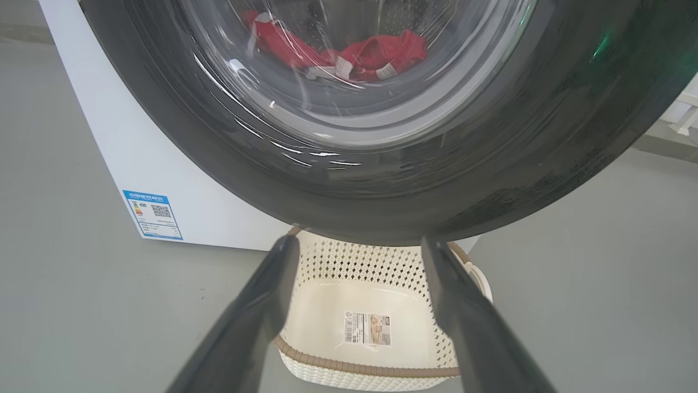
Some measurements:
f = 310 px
**Question:** What depth does the camera see the washing machine @ (139, 155) at?
(A) 45.0 cm (B) 98.6 cm (C) 20.5 cm (D) 9.3 cm
**Answer:** (A)

**Question:** Could you estimate how much farther the blue label @ (152, 215) is from the camera than pixel (375, 59)?
(A) 9.7 cm (B) 15.3 cm (C) 24.0 cm
**Answer:** (A)

**Question:** Does pixel (336, 92) appear deeper in the image than pixel (41, 270)?
(A) No (B) Yes
**Answer:** (A)

